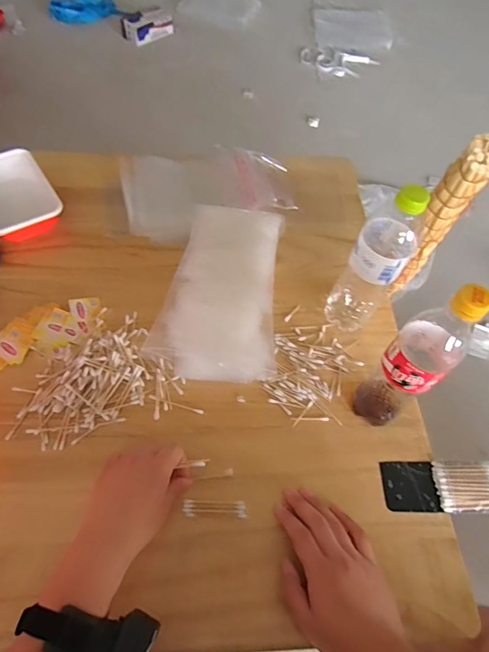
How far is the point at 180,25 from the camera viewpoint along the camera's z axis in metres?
1.89

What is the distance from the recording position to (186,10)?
1950 mm

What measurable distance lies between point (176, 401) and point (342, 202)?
44.5 centimetres

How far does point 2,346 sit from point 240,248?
0.35m

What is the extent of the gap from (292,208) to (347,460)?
1.376 ft

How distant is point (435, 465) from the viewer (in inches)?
21.22

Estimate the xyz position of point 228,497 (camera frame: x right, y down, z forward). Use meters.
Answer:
(-0.020, 0.202, 0.493)

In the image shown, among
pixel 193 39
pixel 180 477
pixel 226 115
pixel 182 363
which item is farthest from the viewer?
pixel 193 39

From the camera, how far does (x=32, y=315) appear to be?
23.05 inches

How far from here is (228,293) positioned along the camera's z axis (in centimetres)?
59.8

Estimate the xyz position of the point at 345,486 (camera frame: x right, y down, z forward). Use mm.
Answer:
(120, 194, 514)

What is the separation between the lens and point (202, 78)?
1.77 meters

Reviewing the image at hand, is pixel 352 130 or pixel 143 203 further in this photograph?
pixel 352 130

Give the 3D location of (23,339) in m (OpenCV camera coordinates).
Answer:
(-0.299, 0.019, 0.566)

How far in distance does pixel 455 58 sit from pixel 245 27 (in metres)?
0.88

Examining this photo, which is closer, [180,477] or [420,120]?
[180,477]

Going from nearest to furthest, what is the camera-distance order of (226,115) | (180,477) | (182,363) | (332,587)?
(332,587) → (180,477) → (182,363) → (226,115)

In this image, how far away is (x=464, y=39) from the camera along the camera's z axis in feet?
6.55

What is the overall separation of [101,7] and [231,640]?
237.2 centimetres

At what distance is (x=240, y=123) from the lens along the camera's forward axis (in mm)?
1671

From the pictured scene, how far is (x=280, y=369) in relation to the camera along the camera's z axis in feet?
1.93

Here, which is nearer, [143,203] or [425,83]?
[143,203]

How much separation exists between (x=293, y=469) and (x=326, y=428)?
0.07 m
